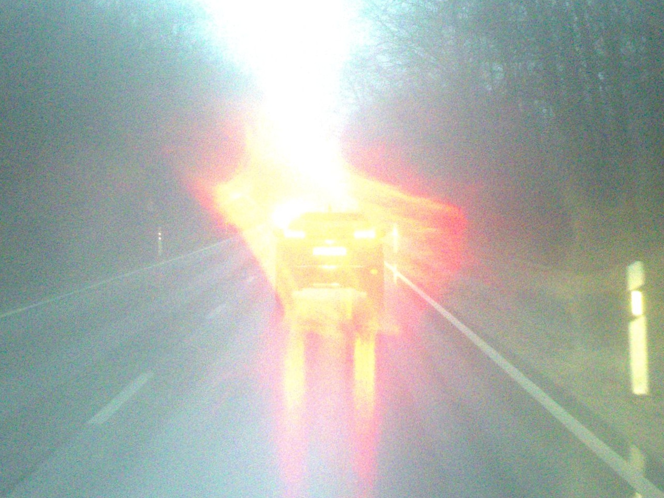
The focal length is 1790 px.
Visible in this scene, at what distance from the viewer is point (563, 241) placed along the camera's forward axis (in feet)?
47.7

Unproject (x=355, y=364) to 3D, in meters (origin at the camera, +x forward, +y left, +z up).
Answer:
(27.68, -0.35, -1.78)

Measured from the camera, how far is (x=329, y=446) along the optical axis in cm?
2764

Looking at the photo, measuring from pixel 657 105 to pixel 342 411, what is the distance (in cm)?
1452

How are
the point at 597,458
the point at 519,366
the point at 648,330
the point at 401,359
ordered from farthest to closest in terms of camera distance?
the point at 401,359, the point at 519,366, the point at 648,330, the point at 597,458

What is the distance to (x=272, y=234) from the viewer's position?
2756 cm

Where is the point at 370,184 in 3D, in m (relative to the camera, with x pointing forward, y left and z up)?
(27.73, -0.60, 0.99)

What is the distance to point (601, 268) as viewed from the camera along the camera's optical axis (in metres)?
14.5

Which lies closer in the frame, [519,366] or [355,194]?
[519,366]

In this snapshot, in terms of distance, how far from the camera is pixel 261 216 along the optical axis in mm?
27519

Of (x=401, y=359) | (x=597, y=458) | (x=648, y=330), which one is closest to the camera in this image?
(x=597, y=458)

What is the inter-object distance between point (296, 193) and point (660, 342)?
13.7 m

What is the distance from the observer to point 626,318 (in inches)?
566

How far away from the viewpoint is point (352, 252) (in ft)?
90.8

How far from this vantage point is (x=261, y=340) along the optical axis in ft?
90.8

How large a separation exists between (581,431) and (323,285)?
15329 mm

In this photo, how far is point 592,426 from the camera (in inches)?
504

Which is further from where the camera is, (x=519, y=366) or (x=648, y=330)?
(x=519, y=366)

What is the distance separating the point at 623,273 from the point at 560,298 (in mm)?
572

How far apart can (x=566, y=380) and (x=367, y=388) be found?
37.0 ft

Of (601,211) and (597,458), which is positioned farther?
(601,211)

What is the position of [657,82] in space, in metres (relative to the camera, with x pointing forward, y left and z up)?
(39.16, -7.14, 3.63)

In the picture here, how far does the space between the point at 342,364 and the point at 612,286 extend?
13.6 metres
